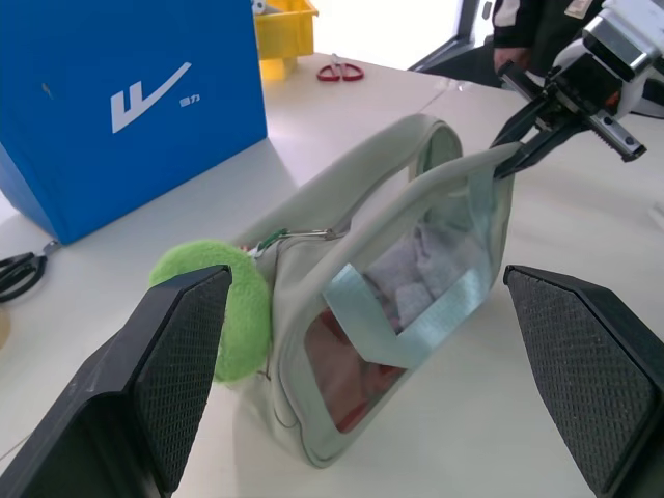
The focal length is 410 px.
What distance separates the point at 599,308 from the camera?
71mm

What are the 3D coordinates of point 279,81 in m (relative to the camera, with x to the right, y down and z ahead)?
(-0.099, -0.328, 0.784)

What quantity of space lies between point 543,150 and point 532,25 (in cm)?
69.9

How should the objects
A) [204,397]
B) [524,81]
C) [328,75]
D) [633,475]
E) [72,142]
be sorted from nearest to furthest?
[633,475]
[204,397]
[524,81]
[72,142]
[328,75]

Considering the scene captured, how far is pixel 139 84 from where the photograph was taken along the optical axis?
0.44 meters

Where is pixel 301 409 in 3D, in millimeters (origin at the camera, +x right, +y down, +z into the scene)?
(-16, 85, 218)

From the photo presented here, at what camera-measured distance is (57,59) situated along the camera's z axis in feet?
1.21

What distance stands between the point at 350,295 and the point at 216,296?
12.5 cm

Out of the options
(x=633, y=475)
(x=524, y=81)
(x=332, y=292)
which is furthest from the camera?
(x=524, y=81)

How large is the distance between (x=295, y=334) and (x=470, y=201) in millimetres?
169

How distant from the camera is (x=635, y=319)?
69mm

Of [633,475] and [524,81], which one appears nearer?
[633,475]

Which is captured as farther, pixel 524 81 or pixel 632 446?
pixel 524 81

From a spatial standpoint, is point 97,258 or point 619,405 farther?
point 97,258

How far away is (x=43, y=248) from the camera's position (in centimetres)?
45.2

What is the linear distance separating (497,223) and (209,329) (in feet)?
0.89

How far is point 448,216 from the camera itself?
30.3 cm

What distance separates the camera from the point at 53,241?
45.7 cm

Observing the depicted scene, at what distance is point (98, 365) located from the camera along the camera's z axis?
61 mm

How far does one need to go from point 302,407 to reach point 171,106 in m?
0.40

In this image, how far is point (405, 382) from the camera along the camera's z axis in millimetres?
304

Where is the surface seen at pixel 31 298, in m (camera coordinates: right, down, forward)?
(-0.298, 0.047, 0.402)

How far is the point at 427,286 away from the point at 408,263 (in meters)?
0.03
